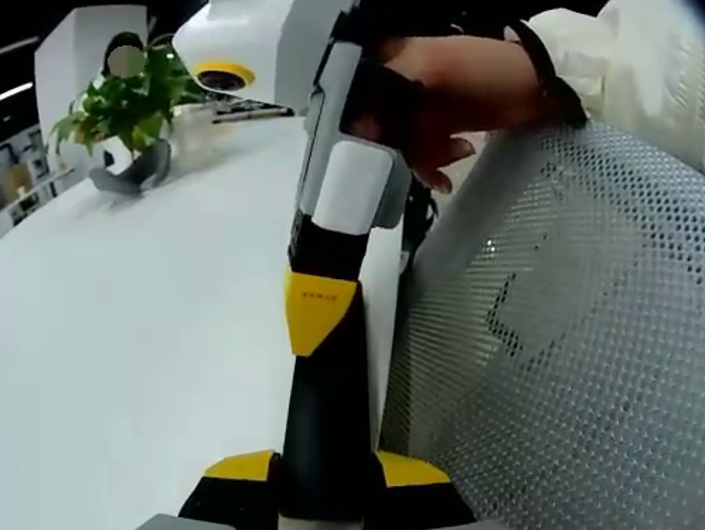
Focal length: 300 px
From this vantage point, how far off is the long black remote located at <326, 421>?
approx. 4.3 in
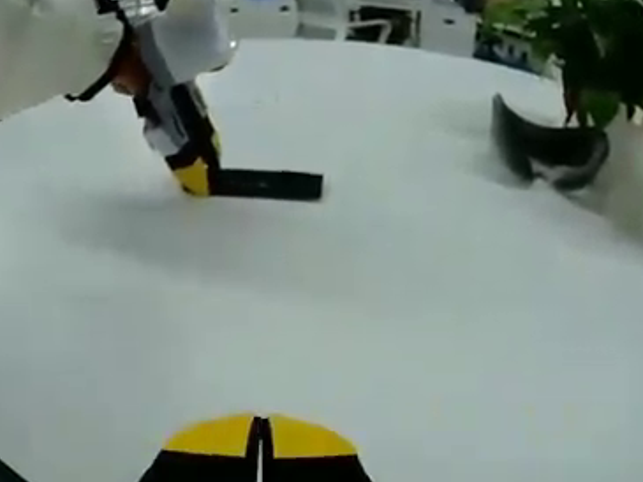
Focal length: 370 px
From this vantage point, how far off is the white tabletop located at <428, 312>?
approx. 10.6 in
